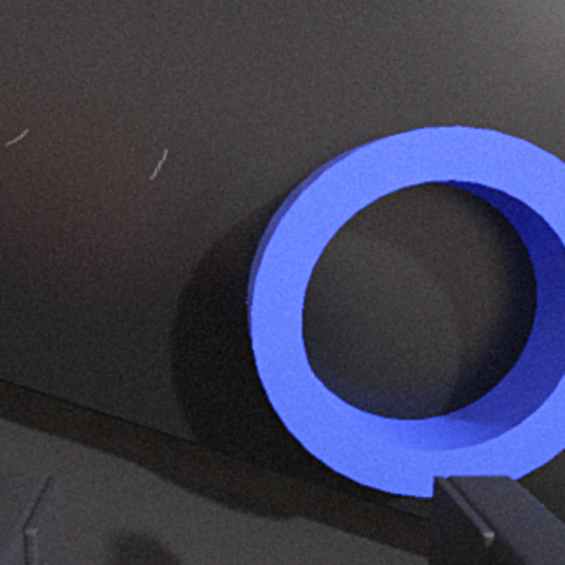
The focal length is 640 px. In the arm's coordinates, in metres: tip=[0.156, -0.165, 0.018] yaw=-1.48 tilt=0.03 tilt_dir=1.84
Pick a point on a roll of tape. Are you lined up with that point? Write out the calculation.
Roll of tape: at (551, 356)
Going straight down, the gripper lands at: (232, 383)
Gap right in the picture: about 0.092 m
Gap up in the picture: about 0.014 m
Picture right, in the arm's axes = (cos(yaw), sin(yaw)) = (cos(-1.48), sin(-1.48)) = (0.091, -0.996)
Picture up, in the arm's axes = (-sin(yaw), cos(yaw)) = (0.996, 0.091)
Move = gap right * picture right + gap up * picture up = 0.092 * (0.091, -0.996) + 0.014 * (0.996, 0.091) = (0.022, -0.090) m
New position = tip + move = (0.156, -0.165) + (0.022, -0.090) = (0.178, -0.255) m
Length of the move = sqrt(0.022^2 + (-0.090)^2) = 0.093 m
Lined up (within 0.02 m)? 0.093 >= 0.02, so no
